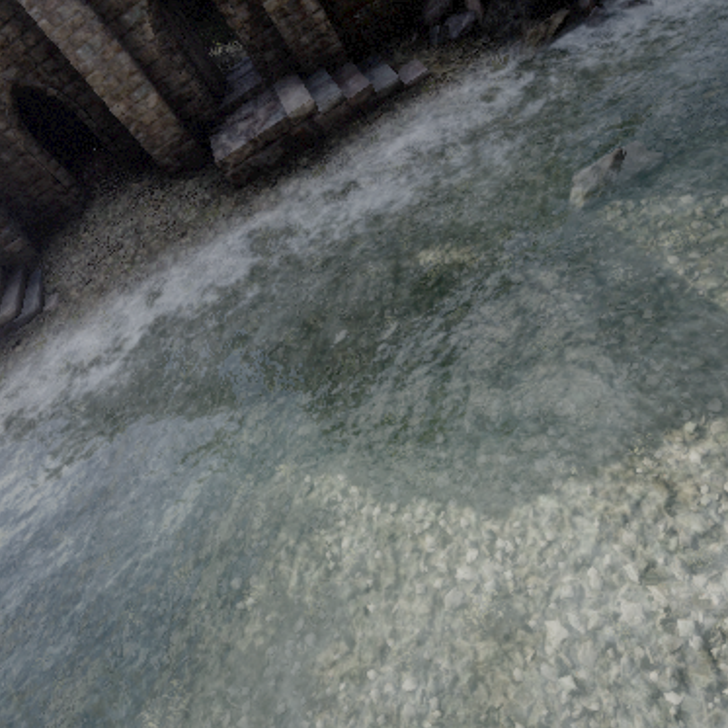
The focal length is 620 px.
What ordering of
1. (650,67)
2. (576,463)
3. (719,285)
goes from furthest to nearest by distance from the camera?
(650,67) → (719,285) → (576,463)

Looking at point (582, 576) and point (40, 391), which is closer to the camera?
point (582, 576)

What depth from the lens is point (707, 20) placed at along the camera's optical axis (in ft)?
43.7

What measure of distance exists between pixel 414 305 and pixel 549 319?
2.58 m

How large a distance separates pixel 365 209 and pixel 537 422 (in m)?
6.73

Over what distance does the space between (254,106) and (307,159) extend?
248 centimetres

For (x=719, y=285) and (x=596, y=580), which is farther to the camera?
(x=719, y=285)

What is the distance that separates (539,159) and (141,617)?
11601mm

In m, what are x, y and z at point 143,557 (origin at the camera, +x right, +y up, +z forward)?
(-4.05, -3.42, 11.63)

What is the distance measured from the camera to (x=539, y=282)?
11.4m

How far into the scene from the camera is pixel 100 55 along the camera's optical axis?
1468cm

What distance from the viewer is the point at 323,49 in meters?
16.2

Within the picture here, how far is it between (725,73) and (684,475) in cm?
857

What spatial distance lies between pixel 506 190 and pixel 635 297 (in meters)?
3.87

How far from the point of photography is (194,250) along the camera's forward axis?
15.9 m

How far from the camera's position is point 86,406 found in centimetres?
1463

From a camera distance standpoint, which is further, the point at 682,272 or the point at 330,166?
the point at 330,166

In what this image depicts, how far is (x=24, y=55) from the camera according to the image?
15.2 m

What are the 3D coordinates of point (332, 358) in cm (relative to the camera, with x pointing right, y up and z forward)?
(-65, 19, 1235)

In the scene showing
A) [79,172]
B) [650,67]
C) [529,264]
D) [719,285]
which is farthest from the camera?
[79,172]

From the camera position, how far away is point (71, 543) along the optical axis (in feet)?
41.1

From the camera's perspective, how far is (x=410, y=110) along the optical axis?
1536 cm

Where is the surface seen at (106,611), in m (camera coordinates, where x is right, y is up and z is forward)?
(-4.54, -4.24, 11.27)
